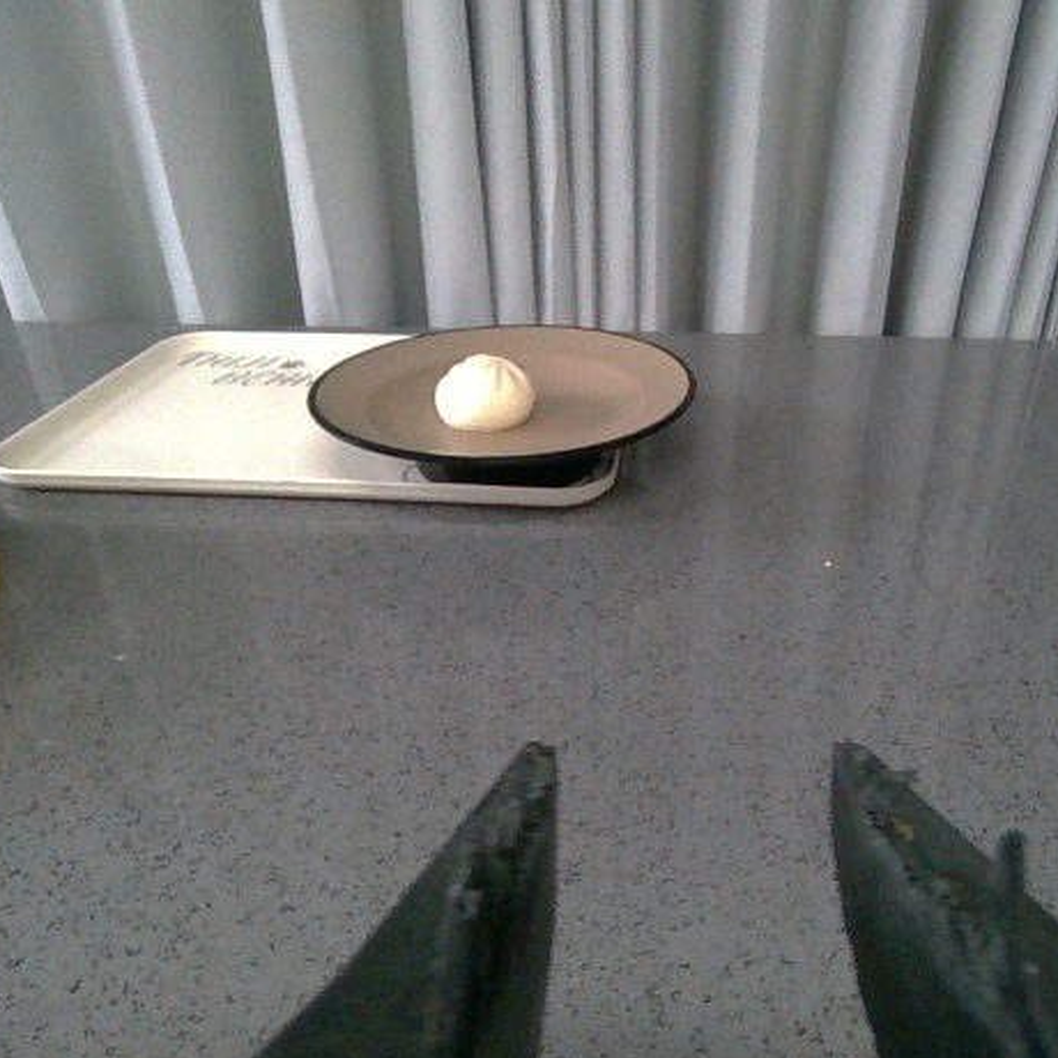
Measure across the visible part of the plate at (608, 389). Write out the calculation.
Real span ≈ 21.7 cm
Opposite edges: (309, 396), (691, 396)
Span in the image = 691 - 309 = 382 px
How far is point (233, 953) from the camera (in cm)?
26.8
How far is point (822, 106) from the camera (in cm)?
73.2
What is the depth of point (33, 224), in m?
0.787
